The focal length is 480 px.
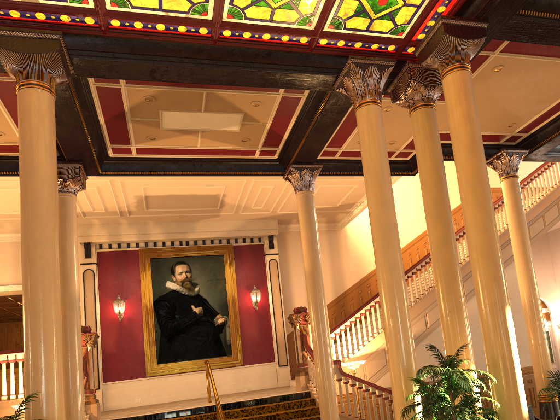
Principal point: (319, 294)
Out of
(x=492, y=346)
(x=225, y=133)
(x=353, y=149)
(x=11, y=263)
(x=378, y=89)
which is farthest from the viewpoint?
(x=11, y=263)

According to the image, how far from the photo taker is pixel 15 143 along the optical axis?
772 centimetres

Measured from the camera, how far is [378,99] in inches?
248

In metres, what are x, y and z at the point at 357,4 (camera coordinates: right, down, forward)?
(0.42, -3.42, 5.61)

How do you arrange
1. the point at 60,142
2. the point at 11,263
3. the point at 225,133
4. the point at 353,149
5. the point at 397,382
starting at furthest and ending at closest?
the point at 11,263 > the point at 353,149 > the point at 225,133 > the point at 60,142 > the point at 397,382

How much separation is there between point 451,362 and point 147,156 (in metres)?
6.67

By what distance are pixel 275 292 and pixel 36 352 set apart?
9.21 meters

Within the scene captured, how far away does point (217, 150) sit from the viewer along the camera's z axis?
29.0 feet

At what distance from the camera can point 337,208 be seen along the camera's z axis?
13.5m

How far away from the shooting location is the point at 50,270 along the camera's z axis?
4822 mm

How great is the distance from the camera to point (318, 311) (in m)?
8.91

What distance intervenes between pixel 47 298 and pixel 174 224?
847 centimetres

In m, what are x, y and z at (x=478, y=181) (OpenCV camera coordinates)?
(1.84, -1.31, 5.51)

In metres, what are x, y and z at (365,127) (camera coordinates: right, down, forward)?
(0.59, -2.18, 6.22)

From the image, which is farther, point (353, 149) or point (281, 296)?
point (281, 296)

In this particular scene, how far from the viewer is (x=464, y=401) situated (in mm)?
5218

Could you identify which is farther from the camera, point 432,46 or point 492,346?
point 432,46

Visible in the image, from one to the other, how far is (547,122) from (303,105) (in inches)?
200

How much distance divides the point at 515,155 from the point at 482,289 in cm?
560

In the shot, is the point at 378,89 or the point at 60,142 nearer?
the point at 378,89

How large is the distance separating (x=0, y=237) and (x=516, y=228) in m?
12.4

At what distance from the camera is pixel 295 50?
20.3ft

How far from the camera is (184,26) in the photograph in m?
5.61
